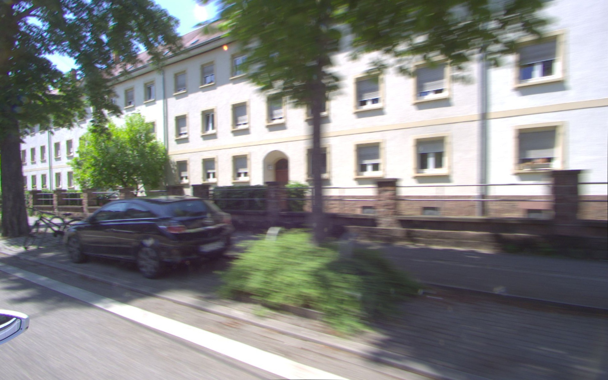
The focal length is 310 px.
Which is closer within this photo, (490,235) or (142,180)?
(490,235)

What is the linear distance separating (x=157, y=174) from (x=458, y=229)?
21285 mm

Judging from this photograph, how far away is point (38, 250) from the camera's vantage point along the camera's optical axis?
7.90m

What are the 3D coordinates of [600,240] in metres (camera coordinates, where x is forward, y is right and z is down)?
(5.76, 5.48, 0.80)

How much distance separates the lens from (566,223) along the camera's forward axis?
6059 mm

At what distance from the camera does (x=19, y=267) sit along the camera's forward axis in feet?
20.6

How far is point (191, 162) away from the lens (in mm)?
21052

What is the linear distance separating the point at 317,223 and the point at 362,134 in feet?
35.4

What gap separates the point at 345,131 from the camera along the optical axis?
15022 mm

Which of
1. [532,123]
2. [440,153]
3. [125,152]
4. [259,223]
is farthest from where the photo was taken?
[125,152]

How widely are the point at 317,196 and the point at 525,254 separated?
4785 mm

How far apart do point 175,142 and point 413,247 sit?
19327 millimetres

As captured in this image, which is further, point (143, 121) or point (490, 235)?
point (143, 121)

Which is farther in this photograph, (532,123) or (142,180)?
(142,180)

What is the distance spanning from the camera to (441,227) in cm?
724

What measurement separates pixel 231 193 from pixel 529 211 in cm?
1090

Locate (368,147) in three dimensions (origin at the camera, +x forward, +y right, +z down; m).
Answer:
(14.60, 3.01, -2.18)

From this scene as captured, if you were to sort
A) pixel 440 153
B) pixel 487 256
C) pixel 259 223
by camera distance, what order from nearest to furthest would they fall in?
1. pixel 487 256
2. pixel 259 223
3. pixel 440 153

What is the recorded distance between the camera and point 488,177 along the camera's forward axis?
11933mm

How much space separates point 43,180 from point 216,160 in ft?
90.1

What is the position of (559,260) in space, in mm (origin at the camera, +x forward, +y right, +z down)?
(5832, 4787, 1170)

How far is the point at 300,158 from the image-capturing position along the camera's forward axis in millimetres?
16381

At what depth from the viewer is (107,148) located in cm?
1932
